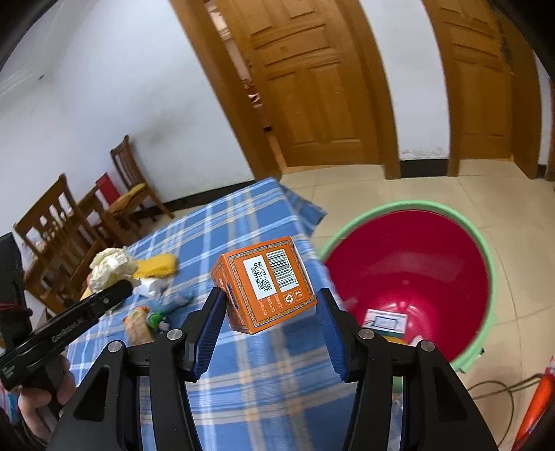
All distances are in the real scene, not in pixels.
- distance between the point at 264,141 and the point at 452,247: 56.2 in.
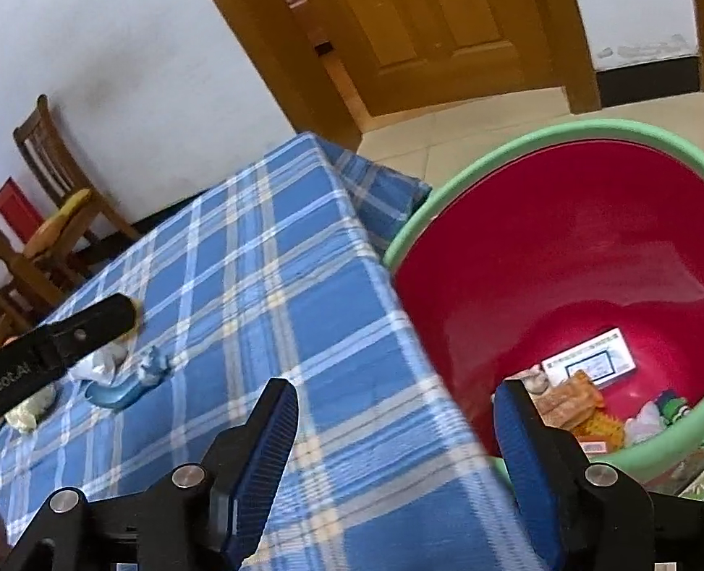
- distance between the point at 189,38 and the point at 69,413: 52.2 in.
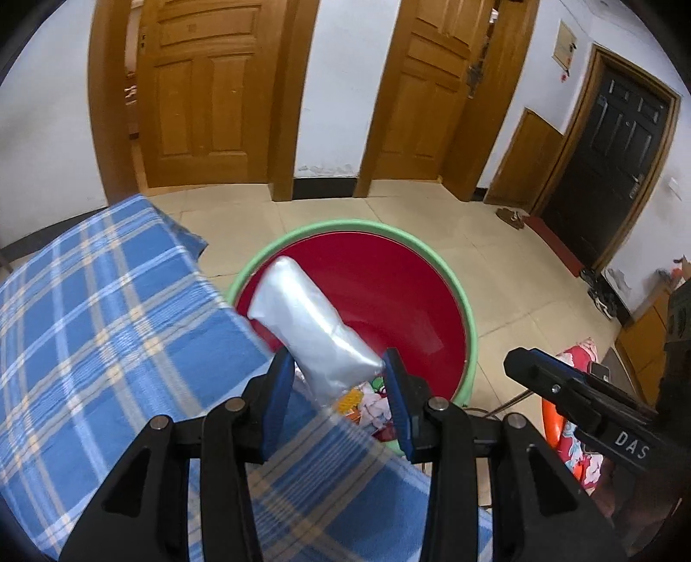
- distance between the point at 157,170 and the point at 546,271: 99.8 in.
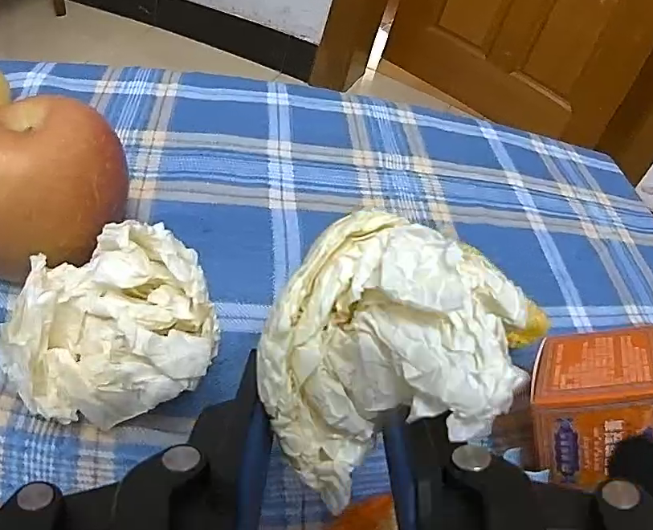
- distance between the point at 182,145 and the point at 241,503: 7.9 in.
